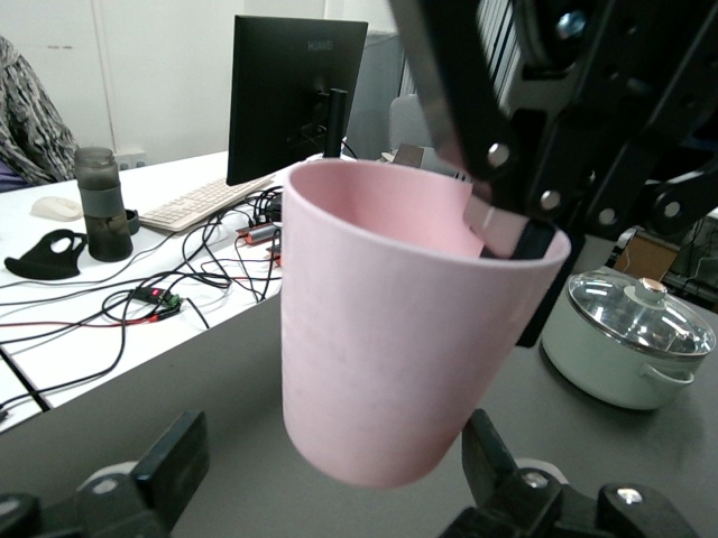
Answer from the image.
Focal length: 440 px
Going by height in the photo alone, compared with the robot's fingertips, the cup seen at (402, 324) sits higher.
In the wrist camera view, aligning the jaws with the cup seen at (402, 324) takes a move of 2.0 centimeters to the right and 5.5 centimeters up.
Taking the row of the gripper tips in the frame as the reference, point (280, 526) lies below it.
